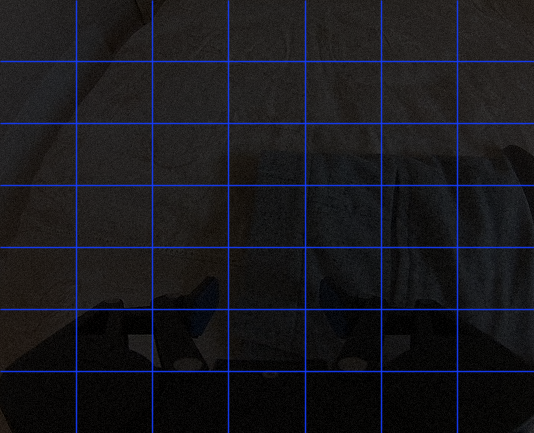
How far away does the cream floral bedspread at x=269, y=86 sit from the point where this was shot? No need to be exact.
about 28 centimetres
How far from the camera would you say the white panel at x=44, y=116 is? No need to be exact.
about 75 centimetres
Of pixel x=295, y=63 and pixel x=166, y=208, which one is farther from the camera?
pixel x=295, y=63
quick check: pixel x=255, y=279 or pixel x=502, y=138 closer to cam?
pixel x=255, y=279
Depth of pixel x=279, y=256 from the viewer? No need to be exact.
about 19 centimetres
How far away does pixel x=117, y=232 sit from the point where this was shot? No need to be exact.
about 22 centimetres
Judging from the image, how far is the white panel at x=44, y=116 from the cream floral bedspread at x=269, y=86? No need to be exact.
about 101 centimetres
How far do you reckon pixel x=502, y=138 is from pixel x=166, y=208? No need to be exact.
about 39 centimetres
